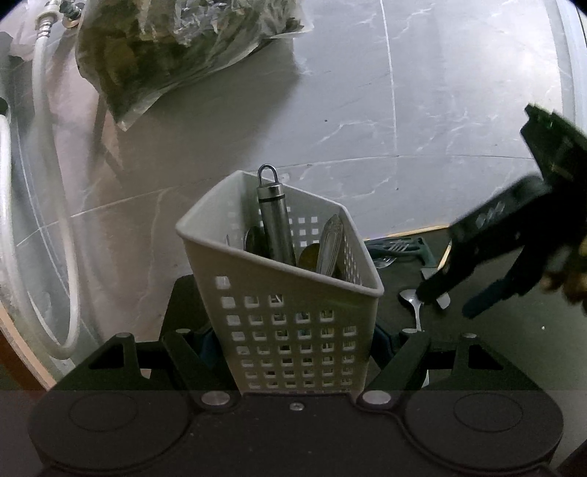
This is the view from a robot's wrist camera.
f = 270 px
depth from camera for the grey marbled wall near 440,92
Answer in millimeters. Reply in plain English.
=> The grey marbled wall near 440,92 lies at roughly 364 mm from the camera.
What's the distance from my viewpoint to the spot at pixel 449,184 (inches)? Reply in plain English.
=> Looking through the camera, the spot at pixel 449,184 is about 17.5 in away.
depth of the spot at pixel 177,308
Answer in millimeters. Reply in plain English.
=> Measured from the camera, the spot at pixel 177,308 is 334 mm away.
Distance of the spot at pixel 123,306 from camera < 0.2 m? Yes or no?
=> no
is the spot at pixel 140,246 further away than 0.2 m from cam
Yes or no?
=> yes
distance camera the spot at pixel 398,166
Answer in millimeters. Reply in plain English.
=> The spot at pixel 398,166 has a depth from the camera of 410 mm.
